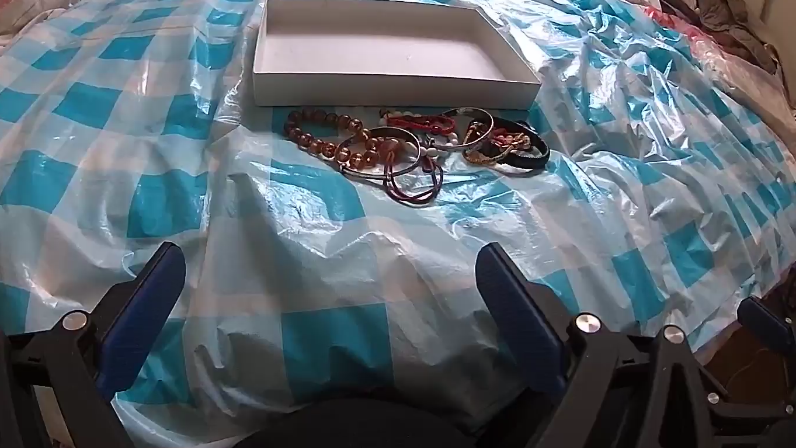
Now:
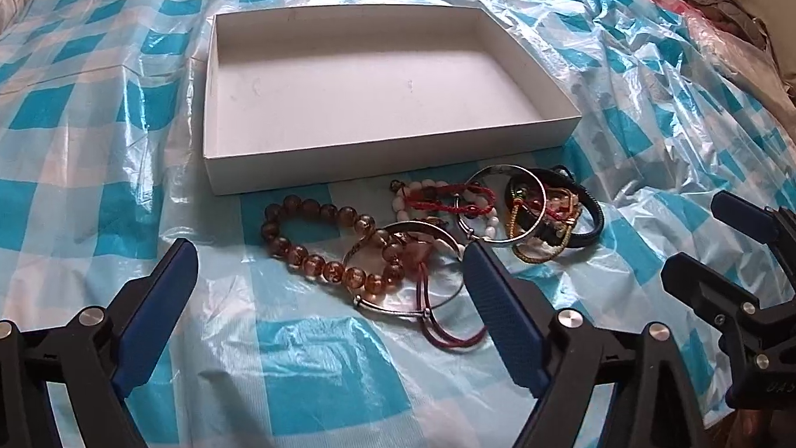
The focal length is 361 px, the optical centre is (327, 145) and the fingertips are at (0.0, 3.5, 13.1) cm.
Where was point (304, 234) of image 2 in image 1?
[313, 131]
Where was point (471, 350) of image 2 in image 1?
[418, 205]
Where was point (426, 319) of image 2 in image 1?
[388, 183]
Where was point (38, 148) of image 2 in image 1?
[123, 71]
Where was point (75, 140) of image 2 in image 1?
[154, 68]
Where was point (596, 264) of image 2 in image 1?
[536, 178]
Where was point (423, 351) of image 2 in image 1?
[383, 197]
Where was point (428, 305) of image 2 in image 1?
[391, 173]
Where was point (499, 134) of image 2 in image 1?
[467, 84]
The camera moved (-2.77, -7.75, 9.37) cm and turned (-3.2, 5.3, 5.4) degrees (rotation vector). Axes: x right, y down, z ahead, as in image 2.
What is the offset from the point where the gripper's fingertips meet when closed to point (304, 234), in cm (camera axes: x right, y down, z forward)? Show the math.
In image 1: (313, 131)
Lens distortion: small
Without the rotation = (313, 131) rotated by (3.2, -5.3, -5.4) degrees = (277, 114)
Parallax in y = 114 - 234 = -120 px
Pixels from centre = 114 - 145 = -31 px
Depth = (focal length × move down - pixels from centre × move ahead) / parallax = (361 × (-7.75) - (-31) × 9.37) / (-120) = (-2797.75 - (-290.47)) / (-120) = -2507.28 / (-120) = 20.9 cm
Right of the camera ≈ -1.4 cm
Down from the camera ≈ 5.3 cm
Offset = (right, down, depth) - fingertips = (-1.4, 5.3, 20.9) - (0.0, 3.5, 13.1) = (-1.4, 1.8, 7.8) cm
Between the fingers? no
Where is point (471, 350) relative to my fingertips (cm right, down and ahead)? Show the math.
In image 1: (418, 205)
Lens distortion: too large to triangulate
Estimated depth ≈ 14.5 cm
Right of the camera ≈ 7.0 cm
Down from the camera ≈ 10.0 cm
Offset = (right, down, depth) - fingertips = (7.0, 10.0, 14.5) - (0.0, 3.5, 13.1) = (7.0, 6.5, 1.4) cm
Between the fingers? no
